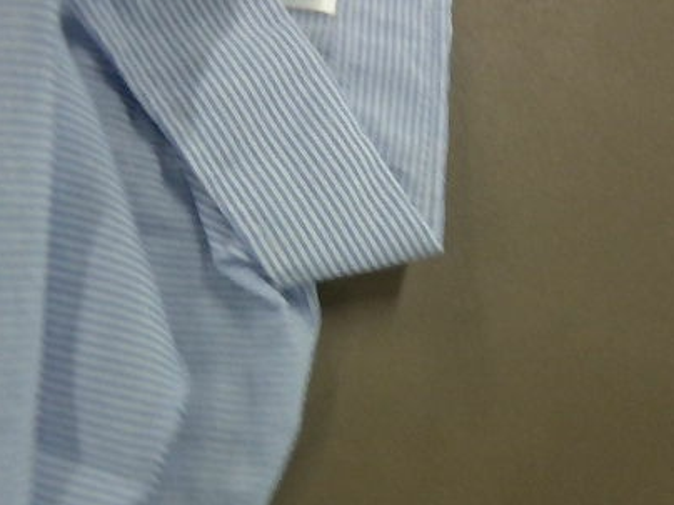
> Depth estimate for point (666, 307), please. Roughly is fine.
around 24 cm
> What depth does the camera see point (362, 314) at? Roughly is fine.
around 22 cm
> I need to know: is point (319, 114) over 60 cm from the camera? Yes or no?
no
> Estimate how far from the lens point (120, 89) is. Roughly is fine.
around 22 cm
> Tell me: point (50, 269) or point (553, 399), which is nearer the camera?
point (50, 269)
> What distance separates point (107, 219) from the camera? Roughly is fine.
around 20 cm
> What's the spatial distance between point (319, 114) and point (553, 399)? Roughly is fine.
around 11 cm
